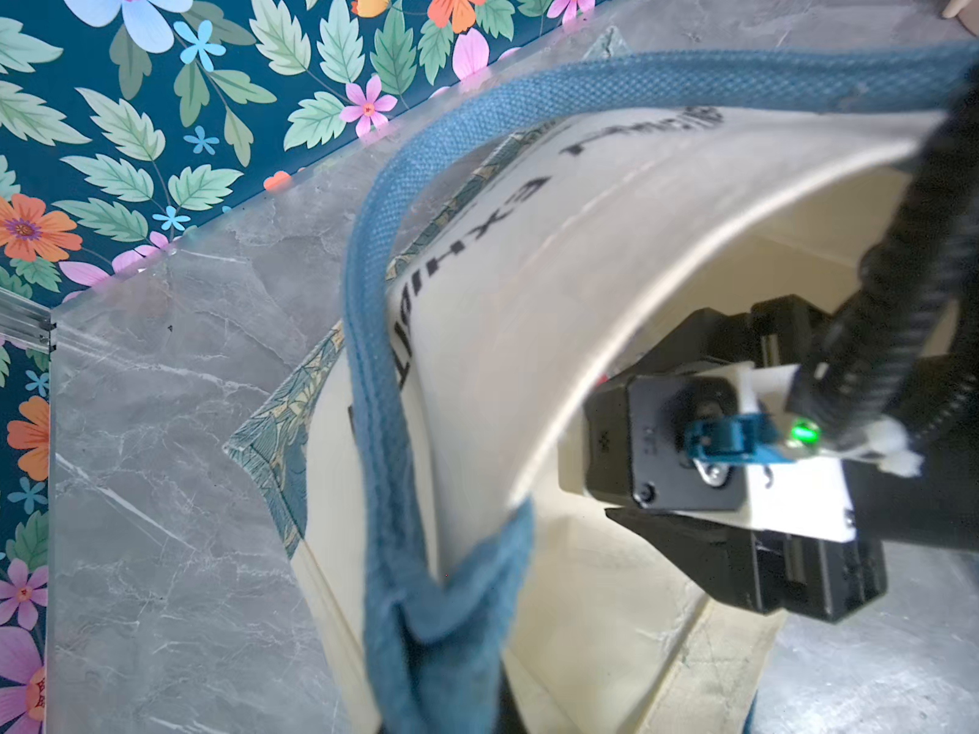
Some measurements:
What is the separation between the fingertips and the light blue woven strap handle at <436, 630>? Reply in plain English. Distance from the fingertips to the light blue woven strap handle at <436, 630>: 2.9 cm.
